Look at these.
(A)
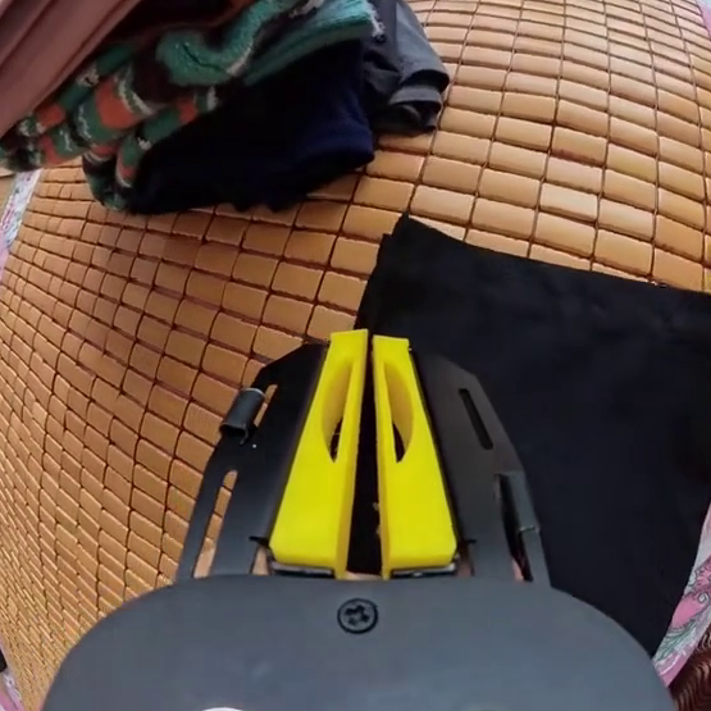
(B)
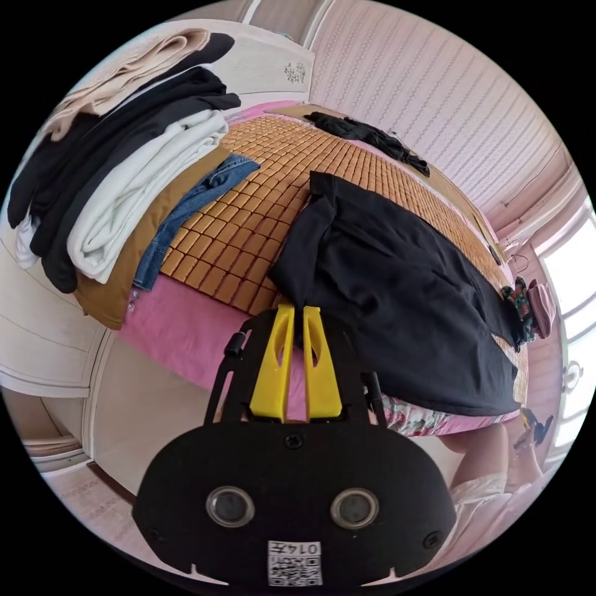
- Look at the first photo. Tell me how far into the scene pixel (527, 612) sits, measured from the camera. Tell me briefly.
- 4.6 centimeters or so.
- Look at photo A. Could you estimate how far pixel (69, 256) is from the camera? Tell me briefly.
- The camera is 36.8 centimeters from pixel (69, 256).
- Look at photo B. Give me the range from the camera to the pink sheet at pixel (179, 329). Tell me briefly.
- Maybe 18.7 centimeters.
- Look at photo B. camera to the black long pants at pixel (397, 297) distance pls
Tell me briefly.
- 26.1 centimeters.
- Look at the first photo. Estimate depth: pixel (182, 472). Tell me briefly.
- Roughly 29.0 centimeters from the viewpoint.
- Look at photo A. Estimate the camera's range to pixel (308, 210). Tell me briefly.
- Close to 27.2 centimeters.
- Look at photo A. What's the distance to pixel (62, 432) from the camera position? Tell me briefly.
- The camera is 34.8 centimeters from pixel (62, 432).
